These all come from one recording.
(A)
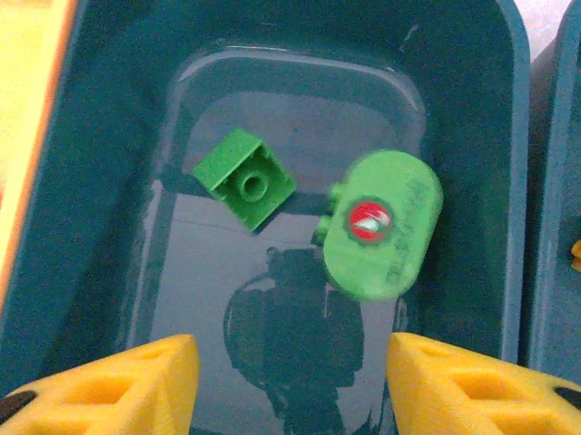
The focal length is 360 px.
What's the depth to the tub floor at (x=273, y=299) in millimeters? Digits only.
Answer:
175
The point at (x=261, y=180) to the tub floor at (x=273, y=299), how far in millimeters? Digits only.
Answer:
58
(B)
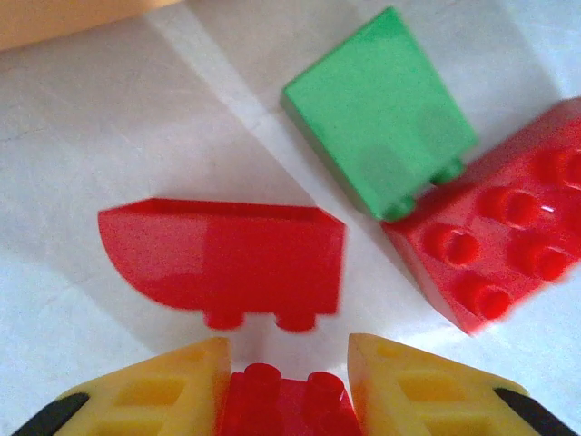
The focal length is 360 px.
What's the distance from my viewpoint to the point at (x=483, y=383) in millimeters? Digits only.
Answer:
65
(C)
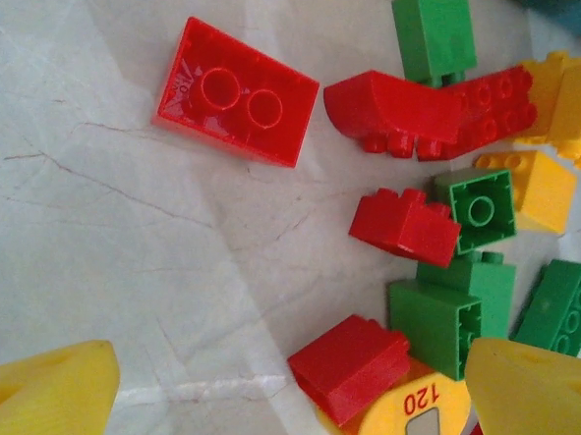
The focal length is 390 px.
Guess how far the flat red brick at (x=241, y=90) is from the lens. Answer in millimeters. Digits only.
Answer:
127
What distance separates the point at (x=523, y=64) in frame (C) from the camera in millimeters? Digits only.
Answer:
208
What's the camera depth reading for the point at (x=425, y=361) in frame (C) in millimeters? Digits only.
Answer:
165
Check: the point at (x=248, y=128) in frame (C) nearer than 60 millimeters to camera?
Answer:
no
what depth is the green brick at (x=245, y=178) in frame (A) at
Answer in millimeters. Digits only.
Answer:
159
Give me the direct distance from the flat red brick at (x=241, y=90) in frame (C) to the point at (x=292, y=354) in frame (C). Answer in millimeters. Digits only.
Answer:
109
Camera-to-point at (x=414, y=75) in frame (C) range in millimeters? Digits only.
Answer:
177
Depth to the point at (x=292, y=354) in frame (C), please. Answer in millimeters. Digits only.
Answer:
166
